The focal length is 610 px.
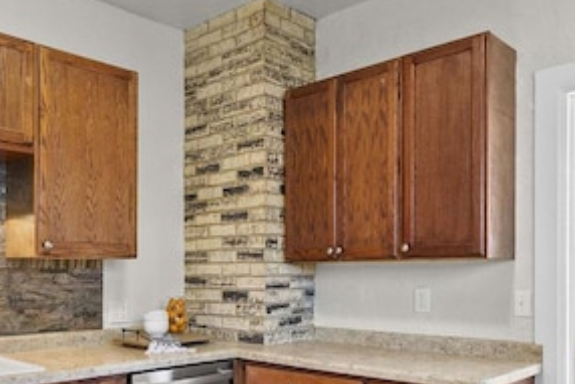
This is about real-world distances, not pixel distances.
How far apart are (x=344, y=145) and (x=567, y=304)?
4.03 ft

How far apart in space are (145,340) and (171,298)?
1.75ft

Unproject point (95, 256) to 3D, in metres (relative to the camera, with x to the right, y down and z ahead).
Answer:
(-0.94, 0.32, 2.89)

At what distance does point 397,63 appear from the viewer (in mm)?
2945

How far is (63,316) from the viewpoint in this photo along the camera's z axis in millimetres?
3031

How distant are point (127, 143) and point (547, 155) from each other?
76.6 inches

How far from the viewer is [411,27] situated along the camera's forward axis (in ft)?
11.0

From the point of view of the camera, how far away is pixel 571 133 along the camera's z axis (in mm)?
2799

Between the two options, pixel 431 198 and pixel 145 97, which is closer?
pixel 431 198

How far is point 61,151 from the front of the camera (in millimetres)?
2806

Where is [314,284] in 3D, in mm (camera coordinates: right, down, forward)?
(149, 547, 3520)

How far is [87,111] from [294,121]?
106 cm

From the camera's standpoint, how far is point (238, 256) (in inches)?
131

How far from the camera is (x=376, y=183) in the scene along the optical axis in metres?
2.95

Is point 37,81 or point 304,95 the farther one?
point 304,95

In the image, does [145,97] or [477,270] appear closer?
[477,270]

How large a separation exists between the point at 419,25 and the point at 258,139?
3.25ft

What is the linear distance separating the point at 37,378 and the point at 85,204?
3.10ft

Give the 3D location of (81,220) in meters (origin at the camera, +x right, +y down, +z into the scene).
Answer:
(-0.99, 0.14, 2.85)

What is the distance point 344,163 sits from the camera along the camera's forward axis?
309 centimetres

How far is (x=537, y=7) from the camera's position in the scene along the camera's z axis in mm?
2921
